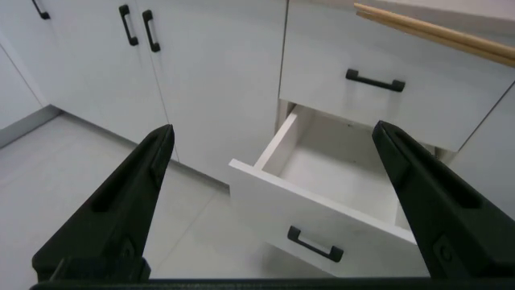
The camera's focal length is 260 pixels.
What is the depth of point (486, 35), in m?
0.370
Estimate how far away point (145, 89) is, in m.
0.815
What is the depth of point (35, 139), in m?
1.160
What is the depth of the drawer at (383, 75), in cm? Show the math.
Real span ≈ 37.8 cm
Edge pixels: (285, 44), (490, 109)
Apparent span = √((490 − 285)² + (109 − 44)²) = 215 px
Distance = focal length × real span ÷ apparent span = 260 × 37.8 ÷ 215 = 45.7 cm
